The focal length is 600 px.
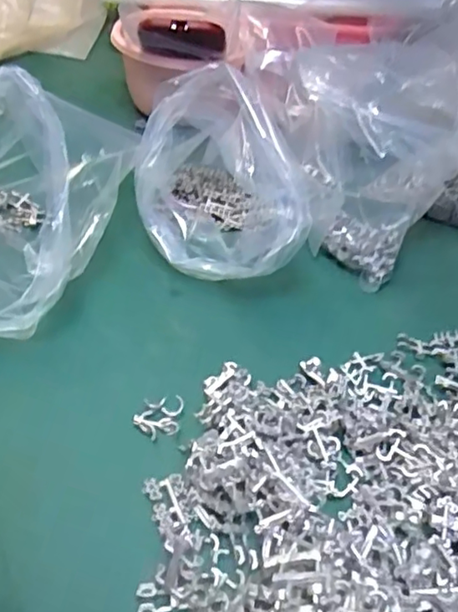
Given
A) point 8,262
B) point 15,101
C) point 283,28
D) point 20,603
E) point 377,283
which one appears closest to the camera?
point 20,603

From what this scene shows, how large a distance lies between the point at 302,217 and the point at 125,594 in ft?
0.864

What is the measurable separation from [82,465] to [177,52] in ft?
1.285

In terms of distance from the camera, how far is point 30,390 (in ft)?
1.260

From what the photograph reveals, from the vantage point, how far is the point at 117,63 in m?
0.788

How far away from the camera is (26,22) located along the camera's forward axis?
2.510 ft

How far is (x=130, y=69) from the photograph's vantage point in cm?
61.3

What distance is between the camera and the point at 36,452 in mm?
355

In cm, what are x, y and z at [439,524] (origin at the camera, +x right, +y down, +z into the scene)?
(10.8, 11.1, 33.0)

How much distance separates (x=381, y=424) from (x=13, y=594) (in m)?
0.223

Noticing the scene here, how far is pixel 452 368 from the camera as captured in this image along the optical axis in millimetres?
430

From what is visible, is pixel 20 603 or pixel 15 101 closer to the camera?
pixel 20 603

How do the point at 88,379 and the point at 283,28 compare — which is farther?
the point at 283,28

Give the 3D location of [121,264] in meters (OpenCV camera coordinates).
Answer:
(-0.085, -0.034, 0.473)

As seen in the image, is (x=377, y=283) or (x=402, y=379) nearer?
(x=402, y=379)

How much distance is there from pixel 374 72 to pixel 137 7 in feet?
1.047

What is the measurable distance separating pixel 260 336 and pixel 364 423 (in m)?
0.094

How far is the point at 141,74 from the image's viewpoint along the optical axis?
60.2 cm

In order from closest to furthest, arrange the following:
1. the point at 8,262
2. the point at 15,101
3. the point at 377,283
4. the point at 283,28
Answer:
the point at 15,101
the point at 8,262
the point at 377,283
the point at 283,28

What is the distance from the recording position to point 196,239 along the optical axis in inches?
19.38

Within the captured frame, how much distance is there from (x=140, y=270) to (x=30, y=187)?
13.2 centimetres

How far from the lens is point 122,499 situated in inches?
13.46

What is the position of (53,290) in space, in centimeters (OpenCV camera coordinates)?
(-11.9, -1.1, 40.4)
